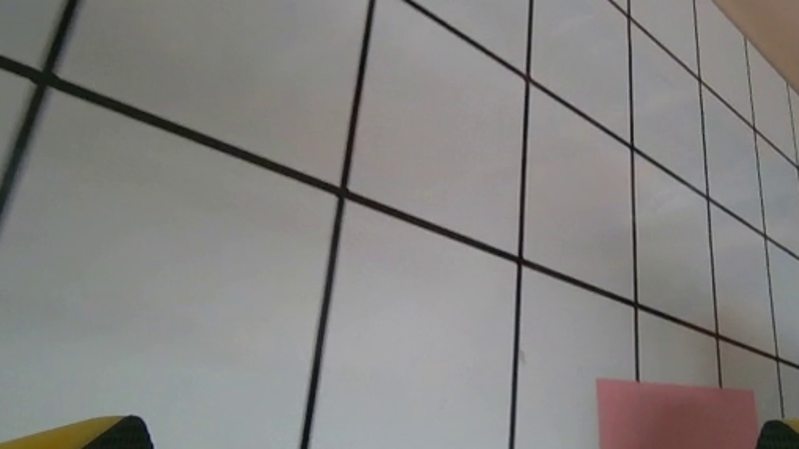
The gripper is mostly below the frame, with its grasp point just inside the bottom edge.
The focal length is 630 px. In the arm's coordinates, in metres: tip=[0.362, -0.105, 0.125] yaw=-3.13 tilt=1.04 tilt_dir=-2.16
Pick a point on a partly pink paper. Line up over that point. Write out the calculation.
Partly pink paper: pixel (676, 443)
Going straight down, the gripper lands at: (166, 437)
Gap right in the image ≈ 0.284 m
Gap up in the image ≈ -0.006 m
Image right, in the arm's axes = (cos(yaw), sin(yaw)) = (cos(-3.13), sin(-3.13)) = (-1.000, -0.012)
Image up, in the arm's axes = (-sin(yaw), cos(yaw)) = (0.012, -1.000)
Move = gap right × image right + gap up × image up = 0.284 × (-1.000, -0.012) + (-0.006) × (0.012, -1.000) = (-0.284, 0.003) m
Target = tip + move = (0.362, -0.105) + (-0.284, 0.003) = (0.078, -0.102) m
Length of the move = √((-0.284)² + 0.003²) = 0.284 m
Already lined up (within 0.02 m)? 0.284 ≥ 0.02, so no
